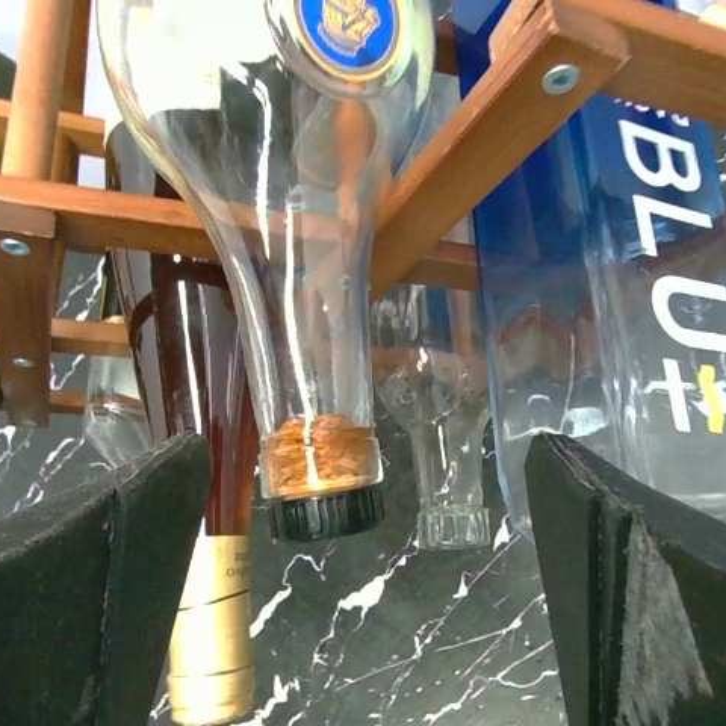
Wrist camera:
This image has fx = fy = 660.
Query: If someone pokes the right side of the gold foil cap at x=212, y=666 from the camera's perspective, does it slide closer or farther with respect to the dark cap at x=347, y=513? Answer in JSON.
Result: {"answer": "farther"}
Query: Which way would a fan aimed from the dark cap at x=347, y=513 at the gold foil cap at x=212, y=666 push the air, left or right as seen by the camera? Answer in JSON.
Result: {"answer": "left"}
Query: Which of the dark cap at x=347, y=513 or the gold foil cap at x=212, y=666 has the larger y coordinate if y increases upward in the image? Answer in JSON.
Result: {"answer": "the dark cap"}
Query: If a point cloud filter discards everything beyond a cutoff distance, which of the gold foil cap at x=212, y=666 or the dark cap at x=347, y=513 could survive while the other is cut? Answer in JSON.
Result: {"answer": "the dark cap"}
